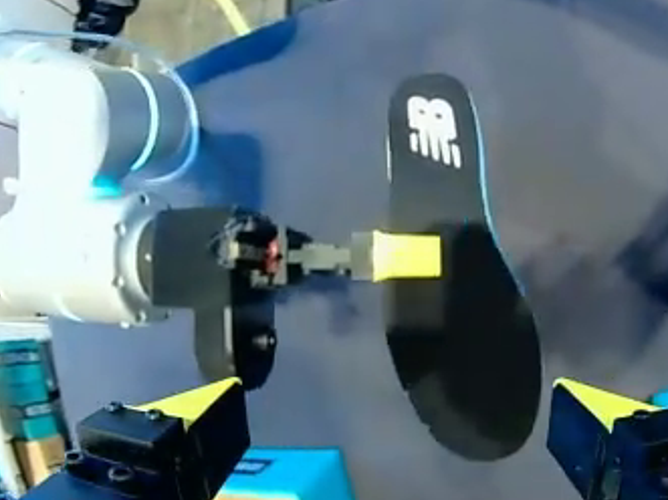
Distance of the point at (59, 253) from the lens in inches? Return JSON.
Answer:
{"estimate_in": 10}
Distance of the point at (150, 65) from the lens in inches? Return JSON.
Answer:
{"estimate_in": 69}
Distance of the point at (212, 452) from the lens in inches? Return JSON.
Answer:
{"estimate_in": 4}
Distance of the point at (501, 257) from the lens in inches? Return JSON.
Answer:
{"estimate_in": 9}
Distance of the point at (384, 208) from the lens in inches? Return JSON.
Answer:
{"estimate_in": 21}
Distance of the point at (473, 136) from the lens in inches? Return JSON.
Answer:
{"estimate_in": 10}
